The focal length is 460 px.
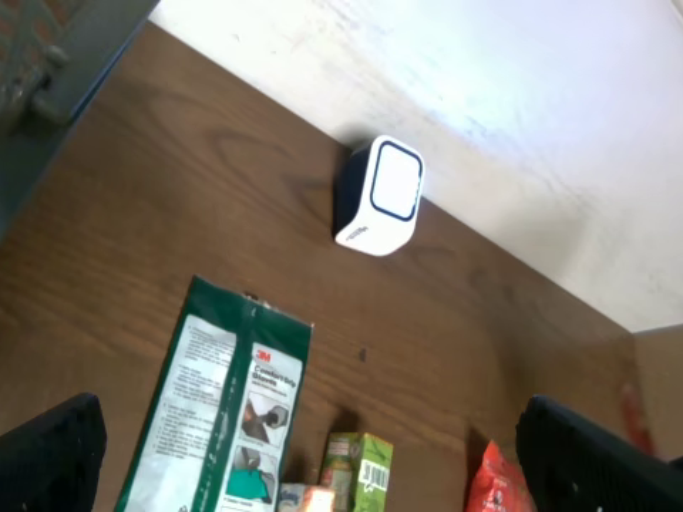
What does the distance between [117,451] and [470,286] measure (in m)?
0.536

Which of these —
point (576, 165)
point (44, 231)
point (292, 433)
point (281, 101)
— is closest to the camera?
point (44, 231)

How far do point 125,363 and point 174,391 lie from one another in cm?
4.6

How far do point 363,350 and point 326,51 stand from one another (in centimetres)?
34.0

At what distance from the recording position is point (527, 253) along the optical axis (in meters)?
0.825

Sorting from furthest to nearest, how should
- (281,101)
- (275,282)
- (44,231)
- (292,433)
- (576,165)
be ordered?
(576,165)
(281,101)
(275,282)
(292,433)
(44,231)

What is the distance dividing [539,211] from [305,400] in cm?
47.2

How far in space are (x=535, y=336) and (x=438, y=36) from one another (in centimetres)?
52.5

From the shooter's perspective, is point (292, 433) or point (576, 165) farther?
point (576, 165)

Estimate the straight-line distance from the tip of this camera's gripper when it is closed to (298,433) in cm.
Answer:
38.4

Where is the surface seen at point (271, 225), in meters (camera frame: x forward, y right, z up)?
(0.510, -0.079, 0.034)

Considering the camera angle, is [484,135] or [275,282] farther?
[484,135]

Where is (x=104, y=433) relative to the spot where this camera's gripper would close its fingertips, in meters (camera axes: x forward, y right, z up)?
(0.000, -0.043, -0.004)

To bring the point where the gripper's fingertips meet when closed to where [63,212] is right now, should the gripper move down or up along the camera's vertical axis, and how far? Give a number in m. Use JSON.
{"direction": "up", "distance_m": 0.070}

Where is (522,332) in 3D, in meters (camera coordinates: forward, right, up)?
(0.774, 0.294, -0.124)

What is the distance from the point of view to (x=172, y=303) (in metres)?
0.410

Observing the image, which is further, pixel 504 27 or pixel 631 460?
pixel 504 27

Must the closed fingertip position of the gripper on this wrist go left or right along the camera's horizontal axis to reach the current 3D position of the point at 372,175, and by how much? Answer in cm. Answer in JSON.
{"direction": "right", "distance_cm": 4.2}

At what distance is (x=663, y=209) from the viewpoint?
691 mm

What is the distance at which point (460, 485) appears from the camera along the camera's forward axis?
1.874ft

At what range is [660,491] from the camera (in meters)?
0.062

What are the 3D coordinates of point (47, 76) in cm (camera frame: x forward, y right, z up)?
(11.9, -8.0, 4.9)

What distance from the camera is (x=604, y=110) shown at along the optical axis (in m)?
0.551

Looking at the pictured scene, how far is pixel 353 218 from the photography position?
53.2 cm

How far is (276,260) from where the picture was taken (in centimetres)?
50.1

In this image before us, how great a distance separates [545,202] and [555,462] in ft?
2.235

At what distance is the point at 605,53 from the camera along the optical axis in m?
0.490
